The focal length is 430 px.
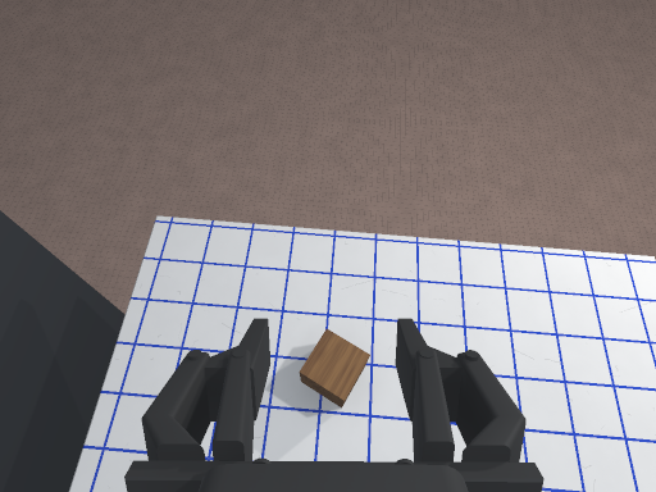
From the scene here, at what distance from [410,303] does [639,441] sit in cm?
28.5

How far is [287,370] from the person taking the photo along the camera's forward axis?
0.496 meters

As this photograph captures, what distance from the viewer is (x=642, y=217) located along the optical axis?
1353mm

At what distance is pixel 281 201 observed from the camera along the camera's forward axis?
53.17 inches

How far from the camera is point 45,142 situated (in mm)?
1441

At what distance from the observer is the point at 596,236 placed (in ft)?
4.319

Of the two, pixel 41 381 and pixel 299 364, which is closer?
pixel 299 364

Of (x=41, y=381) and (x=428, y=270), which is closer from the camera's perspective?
(x=428, y=270)

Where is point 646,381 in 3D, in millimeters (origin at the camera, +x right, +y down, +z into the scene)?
(371, 157, 500)

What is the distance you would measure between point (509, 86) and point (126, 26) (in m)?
1.528

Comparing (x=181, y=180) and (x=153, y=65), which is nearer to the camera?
(x=181, y=180)

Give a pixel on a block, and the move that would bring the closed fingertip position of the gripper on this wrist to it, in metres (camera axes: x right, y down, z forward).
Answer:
(333, 368), offset (0.004, 0.087, 0.268)

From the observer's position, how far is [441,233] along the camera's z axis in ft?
4.293

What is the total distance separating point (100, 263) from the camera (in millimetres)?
1237

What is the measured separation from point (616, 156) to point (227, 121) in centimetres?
134.7

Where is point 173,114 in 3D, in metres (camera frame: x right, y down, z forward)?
(-0.544, -0.463, 1.513)

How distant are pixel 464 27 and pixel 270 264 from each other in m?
1.657

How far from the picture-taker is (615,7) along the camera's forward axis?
1864mm
